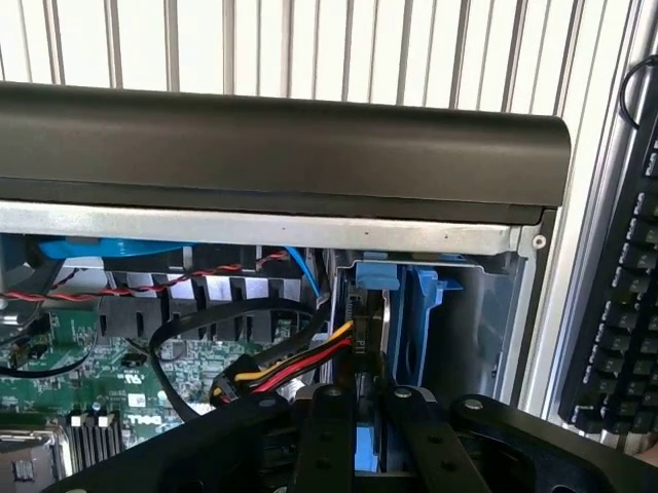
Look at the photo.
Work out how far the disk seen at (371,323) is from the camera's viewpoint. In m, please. Roughly 0.169 m.
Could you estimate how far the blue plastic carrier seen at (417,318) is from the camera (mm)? The camera is 203 mm from the blue plastic carrier seen at (417,318).
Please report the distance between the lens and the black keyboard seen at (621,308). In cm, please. Roughly 30.5 cm.
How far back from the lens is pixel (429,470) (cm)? Looks like 7.1 cm.
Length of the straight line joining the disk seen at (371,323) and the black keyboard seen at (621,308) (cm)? The distance is about 24.7 cm.
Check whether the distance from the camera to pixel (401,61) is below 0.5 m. Yes.
